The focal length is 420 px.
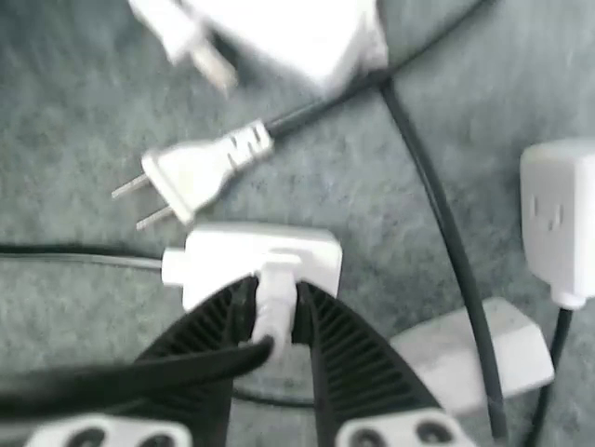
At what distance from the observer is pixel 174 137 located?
0.140 metres

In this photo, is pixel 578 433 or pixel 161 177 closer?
pixel 161 177

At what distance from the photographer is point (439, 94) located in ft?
0.469

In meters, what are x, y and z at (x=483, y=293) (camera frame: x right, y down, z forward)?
(0.068, 0.026, 0.160)

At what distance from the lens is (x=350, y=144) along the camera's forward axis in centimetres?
14.4

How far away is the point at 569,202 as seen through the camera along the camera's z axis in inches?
5.14

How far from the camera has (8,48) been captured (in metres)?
0.131

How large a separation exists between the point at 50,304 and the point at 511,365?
0.523 ft

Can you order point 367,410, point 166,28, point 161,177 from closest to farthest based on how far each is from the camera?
point 367,410 < point 166,28 < point 161,177

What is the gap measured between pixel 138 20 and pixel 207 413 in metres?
0.117

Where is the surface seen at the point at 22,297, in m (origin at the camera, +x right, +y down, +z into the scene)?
(-0.100, 0.026, 0.149)

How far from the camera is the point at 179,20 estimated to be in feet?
0.366

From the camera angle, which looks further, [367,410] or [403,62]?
[403,62]

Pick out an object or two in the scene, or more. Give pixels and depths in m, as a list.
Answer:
- outlet block (558, 219): 0.136 m
- white connector (252, 262): 0.139 m

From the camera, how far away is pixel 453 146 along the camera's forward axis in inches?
5.79

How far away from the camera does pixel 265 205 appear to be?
0.483ft

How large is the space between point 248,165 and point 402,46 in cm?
6.4

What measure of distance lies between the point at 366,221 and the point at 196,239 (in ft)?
0.196
